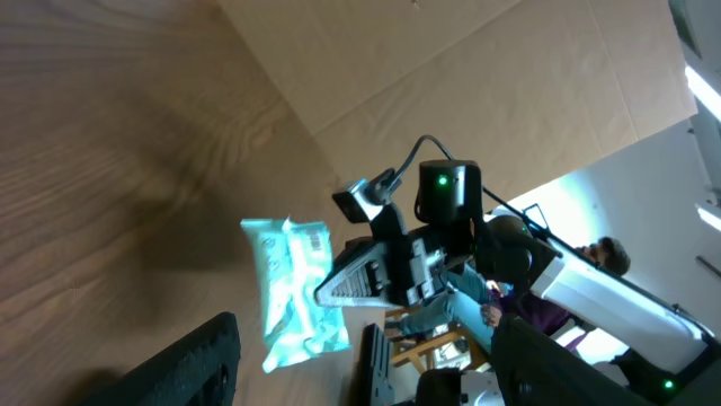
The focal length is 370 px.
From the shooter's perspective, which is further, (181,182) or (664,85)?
(664,85)

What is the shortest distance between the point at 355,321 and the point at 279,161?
0.342m

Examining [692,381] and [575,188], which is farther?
[575,188]

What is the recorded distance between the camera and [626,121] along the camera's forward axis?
82.8cm

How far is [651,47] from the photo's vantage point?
76.0cm

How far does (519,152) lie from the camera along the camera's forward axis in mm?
887

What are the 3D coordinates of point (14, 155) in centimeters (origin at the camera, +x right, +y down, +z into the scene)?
(-29.5, -4.1, 30.7)

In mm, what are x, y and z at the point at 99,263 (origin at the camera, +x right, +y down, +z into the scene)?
(-238, 54, 328)

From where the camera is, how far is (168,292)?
1.232 ft

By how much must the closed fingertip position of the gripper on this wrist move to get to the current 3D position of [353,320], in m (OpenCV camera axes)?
(-0.018, 0.187, 0.595)

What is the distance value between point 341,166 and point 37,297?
2.378 ft

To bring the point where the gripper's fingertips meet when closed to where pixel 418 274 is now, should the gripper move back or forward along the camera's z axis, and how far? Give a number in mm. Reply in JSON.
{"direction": "forward", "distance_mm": 261}

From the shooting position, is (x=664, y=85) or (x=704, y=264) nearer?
(x=664, y=85)

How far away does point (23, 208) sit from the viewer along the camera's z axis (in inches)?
11.58

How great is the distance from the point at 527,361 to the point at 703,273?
4.799m

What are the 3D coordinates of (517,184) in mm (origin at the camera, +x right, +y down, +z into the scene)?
(388, -48, 919)

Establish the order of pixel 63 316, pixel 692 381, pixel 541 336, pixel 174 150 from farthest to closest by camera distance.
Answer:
pixel 174 150 > pixel 692 381 > pixel 63 316 > pixel 541 336

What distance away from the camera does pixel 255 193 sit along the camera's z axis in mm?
597

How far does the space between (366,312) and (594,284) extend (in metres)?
0.459

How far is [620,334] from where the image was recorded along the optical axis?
391 millimetres

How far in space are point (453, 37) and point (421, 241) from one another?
1.982ft

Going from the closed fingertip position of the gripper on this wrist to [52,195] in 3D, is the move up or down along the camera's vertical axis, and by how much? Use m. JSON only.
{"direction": "up", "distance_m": 0.041}

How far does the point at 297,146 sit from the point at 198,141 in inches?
12.58

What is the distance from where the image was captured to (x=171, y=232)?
41.4cm

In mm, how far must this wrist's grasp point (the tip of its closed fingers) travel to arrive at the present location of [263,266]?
231

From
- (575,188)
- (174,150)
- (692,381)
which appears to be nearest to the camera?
(692,381)

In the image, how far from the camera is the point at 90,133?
0.379m
